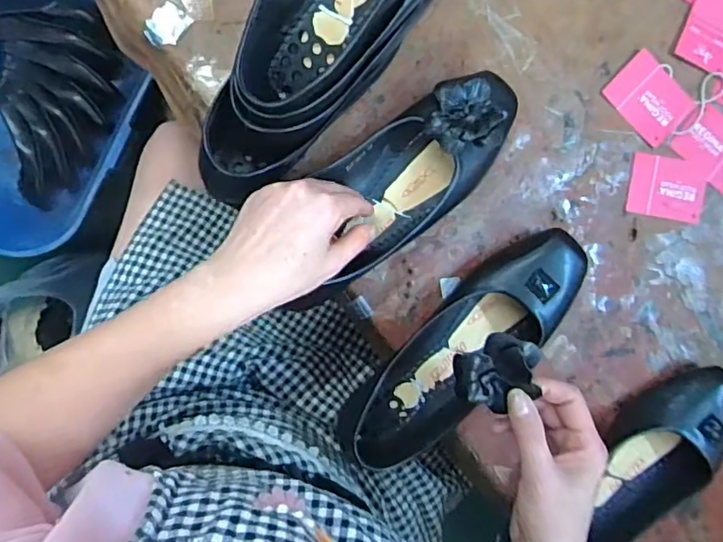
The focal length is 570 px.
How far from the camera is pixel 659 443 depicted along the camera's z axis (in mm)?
550

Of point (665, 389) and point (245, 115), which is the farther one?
point (665, 389)

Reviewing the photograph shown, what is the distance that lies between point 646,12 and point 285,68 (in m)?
0.34

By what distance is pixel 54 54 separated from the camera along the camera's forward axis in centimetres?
103.9

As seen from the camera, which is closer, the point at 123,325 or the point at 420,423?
the point at 123,325

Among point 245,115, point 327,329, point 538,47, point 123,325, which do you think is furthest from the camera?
point 327,329

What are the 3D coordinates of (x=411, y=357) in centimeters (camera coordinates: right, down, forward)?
(4.5, 7.8, 51.2)

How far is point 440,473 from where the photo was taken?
2.008 feet

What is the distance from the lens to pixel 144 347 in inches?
14.15

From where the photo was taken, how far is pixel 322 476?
0.49 metres

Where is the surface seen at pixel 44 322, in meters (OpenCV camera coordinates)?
(-0.606, 0.098, 1.076)

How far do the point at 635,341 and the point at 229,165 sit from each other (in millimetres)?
408

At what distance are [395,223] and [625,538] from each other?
1.242ft

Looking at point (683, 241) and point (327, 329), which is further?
point (327, 329)

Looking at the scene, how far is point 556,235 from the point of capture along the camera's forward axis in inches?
19.44

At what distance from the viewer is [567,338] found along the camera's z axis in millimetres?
536

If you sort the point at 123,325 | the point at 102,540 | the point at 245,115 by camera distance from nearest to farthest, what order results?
the point at 102,540 < the point at 123,325 < the point at 245,115

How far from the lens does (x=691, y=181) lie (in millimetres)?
538

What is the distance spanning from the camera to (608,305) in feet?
1.78

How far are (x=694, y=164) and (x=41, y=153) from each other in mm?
1070

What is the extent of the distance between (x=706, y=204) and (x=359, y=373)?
380 millimetres

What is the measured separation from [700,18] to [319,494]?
0.53m

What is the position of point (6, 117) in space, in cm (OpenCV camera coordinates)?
(-67.1, -29.1, 106.2)
